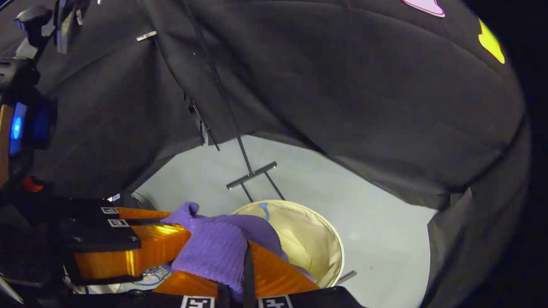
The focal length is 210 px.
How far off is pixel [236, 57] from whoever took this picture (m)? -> 0.732 m
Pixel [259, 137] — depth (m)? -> 1.039 m
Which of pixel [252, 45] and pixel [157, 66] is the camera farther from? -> pixel [157, 66]
